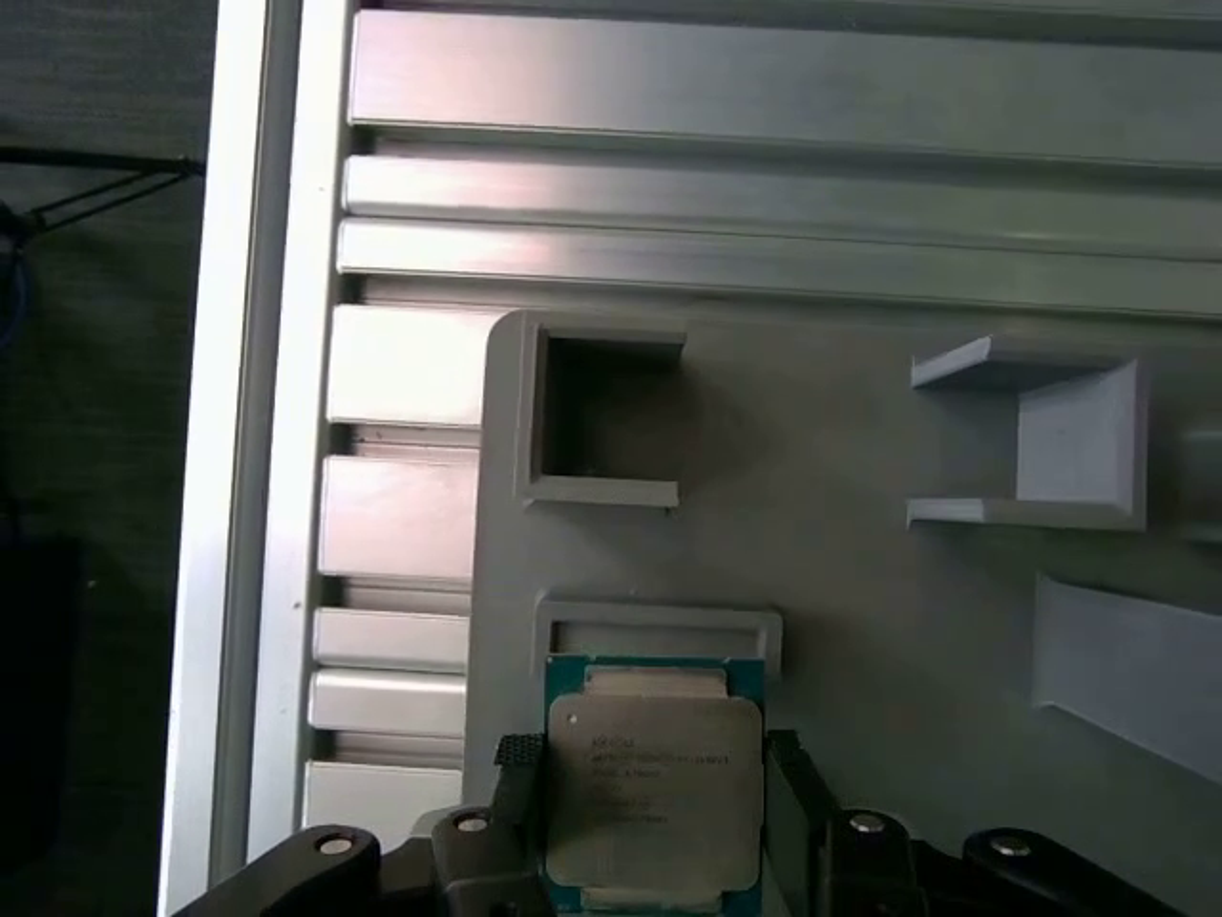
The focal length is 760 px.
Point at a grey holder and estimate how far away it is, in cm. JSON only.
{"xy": [1079, 469], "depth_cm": 16.4}
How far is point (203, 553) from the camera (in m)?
0.20
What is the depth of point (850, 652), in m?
0.19
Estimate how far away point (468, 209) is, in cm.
20.1
